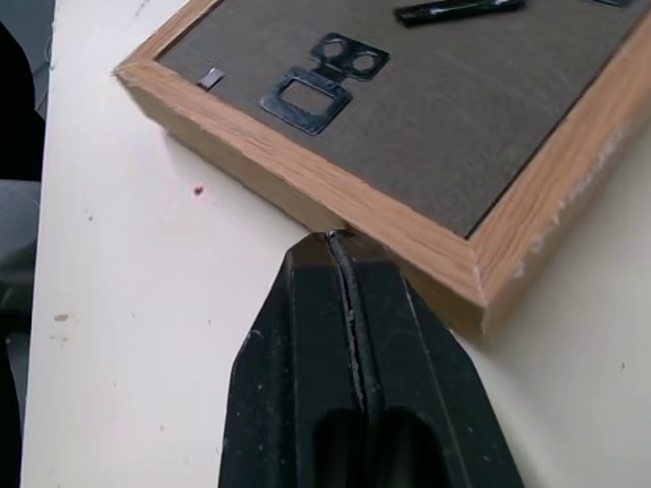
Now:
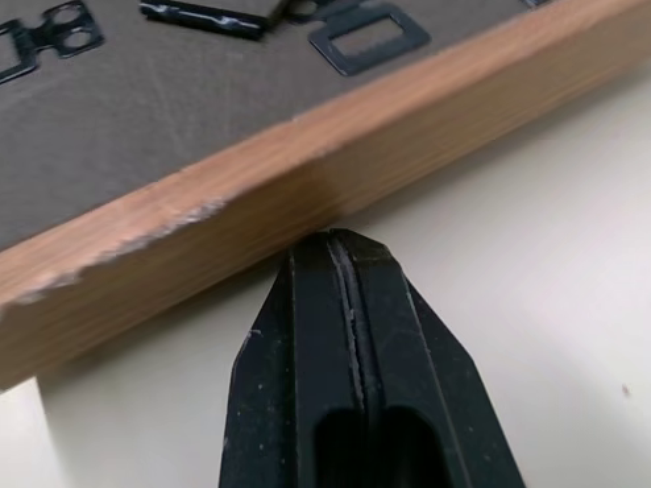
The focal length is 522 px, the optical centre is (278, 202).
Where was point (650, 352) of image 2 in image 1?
out of view
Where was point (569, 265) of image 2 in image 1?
out of view
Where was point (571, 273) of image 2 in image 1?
out of view
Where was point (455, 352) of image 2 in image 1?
on the gripper
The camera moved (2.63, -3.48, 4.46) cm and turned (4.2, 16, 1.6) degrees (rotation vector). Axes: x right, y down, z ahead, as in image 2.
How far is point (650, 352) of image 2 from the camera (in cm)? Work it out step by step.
Match in image 1: out of view, so can't triangulate
Estimated depth ~ 9.2 cm
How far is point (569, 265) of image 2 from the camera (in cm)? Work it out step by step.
Match in image 1: out of view, so can't triangulate
Estimated depth ~ 10.2 cm
